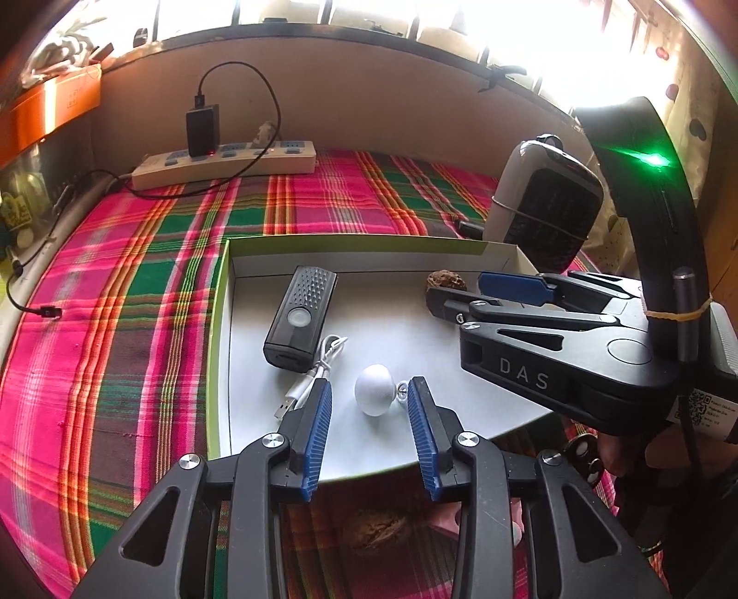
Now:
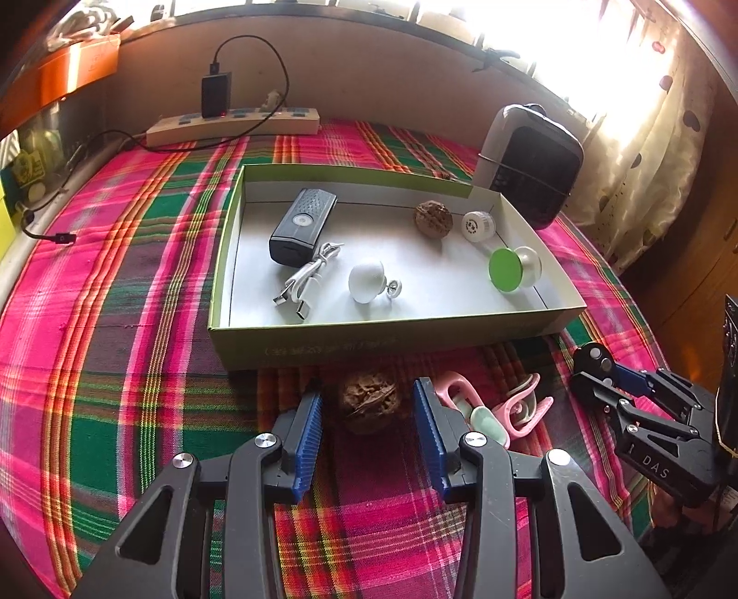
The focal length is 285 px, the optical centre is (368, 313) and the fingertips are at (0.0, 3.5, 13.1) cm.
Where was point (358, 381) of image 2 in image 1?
[369, 520]
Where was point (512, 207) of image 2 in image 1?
[528, 261]
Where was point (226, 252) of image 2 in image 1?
[217, 353]
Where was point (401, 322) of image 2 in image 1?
[411, 464]
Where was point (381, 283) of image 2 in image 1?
[391, 397]
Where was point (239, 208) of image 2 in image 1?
[228, 292]
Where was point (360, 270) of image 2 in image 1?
[367, 386]
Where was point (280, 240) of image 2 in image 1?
[275, 348]
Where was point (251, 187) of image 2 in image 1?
[240, 262]
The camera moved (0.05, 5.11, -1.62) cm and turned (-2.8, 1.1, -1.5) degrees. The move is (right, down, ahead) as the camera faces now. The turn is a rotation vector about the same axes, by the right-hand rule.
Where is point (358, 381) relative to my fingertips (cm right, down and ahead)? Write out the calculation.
In image 1: (369, 520)
Lens distortion: too large to triangulate
Depth by eye ≈ 11.2 cm
Right of the camera = (x - centre x) · depth / focal length = (358 - 368) · 11.2 / 285 = -0.4 cm
Down from the camera = (y - centre y) · depth / focal length = (381 - 313) · 11.2 / 285 = 2.7 cm
From the fingertips = (right, down, depth) - fingertips = (-0.4, 2.7, 11.2) - (0.0, 3.5, 13.1) = (-0.4, -0.8, -1.9) cm
Between the fingers? maybe
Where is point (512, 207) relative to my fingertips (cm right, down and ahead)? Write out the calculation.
In image 1: (528, 261)
Lens distortion: too large to triangulate
Depth by eye ≈ 23.5 cm
Right of the camera ≈ 13.8 cm
Down from the camera ≈ -10.2 cm
From the fingertips = (right, down, depth) - fingertips = (13.8, -10.2, 23.5) - (0.0, 3.5, 13.1) = (13.8, -13.7, 10.4) cm
Between the fingers? no
